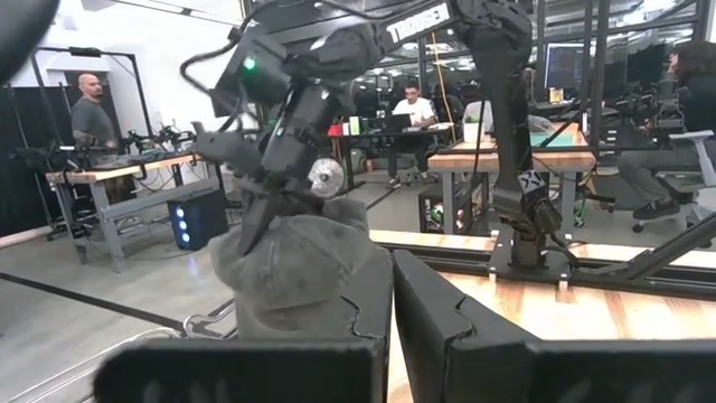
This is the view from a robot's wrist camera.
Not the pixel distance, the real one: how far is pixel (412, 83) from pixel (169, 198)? About 9.0 ft, straight-line.
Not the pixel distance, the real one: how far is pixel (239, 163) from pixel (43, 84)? About 12.1 ft, straight-line.
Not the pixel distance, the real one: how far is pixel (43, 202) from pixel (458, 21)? About 14.0 ft, straight-line.
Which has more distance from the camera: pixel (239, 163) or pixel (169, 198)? That's pixel (169, 198).
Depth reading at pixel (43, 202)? Roughly 11.1 ft.
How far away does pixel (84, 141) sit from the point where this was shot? Roughly 9.7 ft from the viewpoint.
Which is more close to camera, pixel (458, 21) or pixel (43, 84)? The closer one is pixel (458, 21).
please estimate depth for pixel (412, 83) The camera is 13.2 ft from pixel (412, 83).
